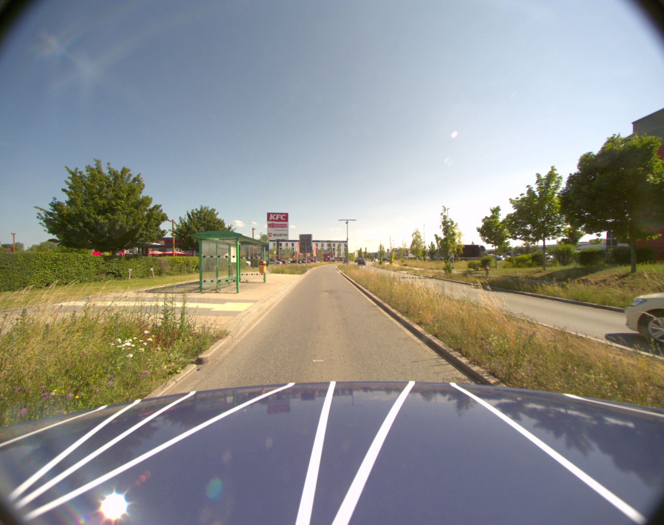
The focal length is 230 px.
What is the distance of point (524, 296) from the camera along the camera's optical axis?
1069 cm

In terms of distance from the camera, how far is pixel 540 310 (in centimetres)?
791

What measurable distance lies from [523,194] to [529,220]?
2186 mm

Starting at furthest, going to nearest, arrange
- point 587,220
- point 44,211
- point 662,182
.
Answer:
point 587,220 → point 44,211 → point 662,182

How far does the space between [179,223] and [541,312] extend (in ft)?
83.9

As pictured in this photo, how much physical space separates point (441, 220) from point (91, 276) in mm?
23442

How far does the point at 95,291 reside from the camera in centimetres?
955

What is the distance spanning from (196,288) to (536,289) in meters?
16.0

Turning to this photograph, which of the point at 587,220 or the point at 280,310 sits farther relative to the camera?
the point at 587,220

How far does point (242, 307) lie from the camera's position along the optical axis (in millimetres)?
7758

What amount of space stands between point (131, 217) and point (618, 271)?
29.2 m

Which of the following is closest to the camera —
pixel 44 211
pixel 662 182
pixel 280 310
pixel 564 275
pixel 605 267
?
pixel 280 310

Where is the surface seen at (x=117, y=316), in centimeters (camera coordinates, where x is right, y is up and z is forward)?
(-336, -79, 364)

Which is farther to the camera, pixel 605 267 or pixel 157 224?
pixel 605 267

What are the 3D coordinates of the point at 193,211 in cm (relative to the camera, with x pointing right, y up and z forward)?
(-1383, 533, 2310)

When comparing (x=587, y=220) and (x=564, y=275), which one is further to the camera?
(x=564, y=275)

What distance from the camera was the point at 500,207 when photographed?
23.7 metres

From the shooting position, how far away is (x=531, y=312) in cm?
759

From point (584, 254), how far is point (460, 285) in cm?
1467

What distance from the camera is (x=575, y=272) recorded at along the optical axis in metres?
16.6

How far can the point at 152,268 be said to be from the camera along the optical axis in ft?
50.3

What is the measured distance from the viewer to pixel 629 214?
1295 centimetres

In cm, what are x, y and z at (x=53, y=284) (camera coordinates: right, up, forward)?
(-1178, -81, 982)
